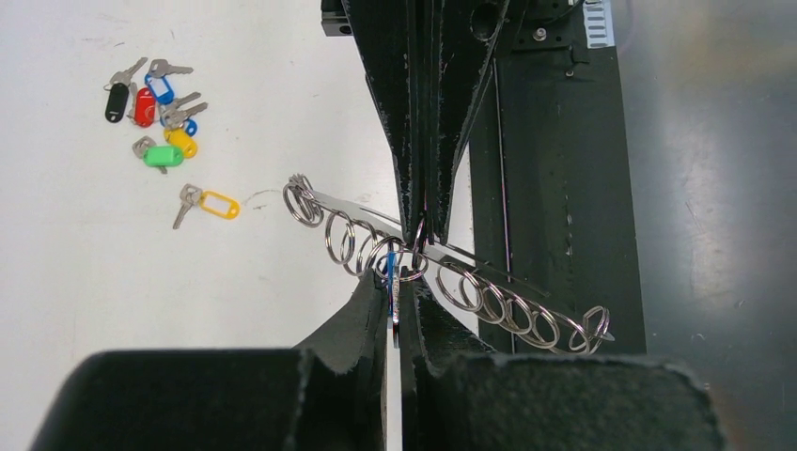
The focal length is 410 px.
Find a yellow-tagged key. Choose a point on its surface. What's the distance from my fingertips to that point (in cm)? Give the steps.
Where the fingertips would meet: at (399, 279), depth ≈ 14.9 cm
Yellow-tagged key: at (210, 202), depth ≈ 45.6 cm
Ahead = object depth − fingertip depth = 45.6 − 14.9 = 30.7 cm
Right of the fingertips ≈ -21.5 cm
Down from the fingertips ≈ -4.9 cm
Straight-line distance = √(ahead² + right² + down²) = √(30.7² + (-21.5)² + (-4.9)²) = 37.8 cm
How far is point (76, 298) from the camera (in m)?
0.455
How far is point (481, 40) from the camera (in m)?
0.114
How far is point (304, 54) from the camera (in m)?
0.471
